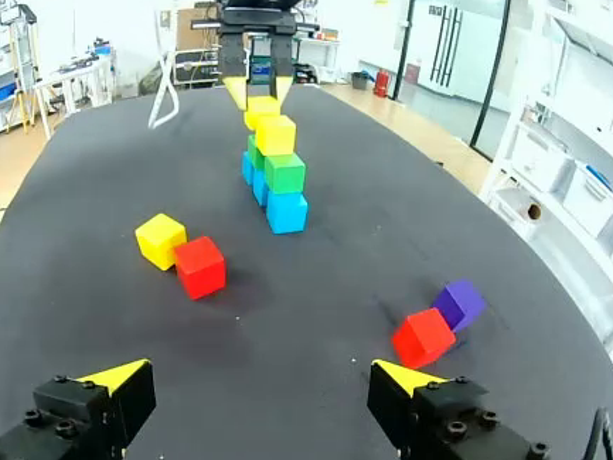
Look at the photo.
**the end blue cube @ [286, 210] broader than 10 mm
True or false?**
True.

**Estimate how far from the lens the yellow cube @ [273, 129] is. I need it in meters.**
About 0.249 m.

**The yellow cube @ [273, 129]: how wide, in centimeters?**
About 3.5 cm.

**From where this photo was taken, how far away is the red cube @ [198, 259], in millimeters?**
About 207 mm.

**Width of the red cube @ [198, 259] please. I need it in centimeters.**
About 3.4 cm.

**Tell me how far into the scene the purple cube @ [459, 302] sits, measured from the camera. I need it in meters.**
About 0.196 m.

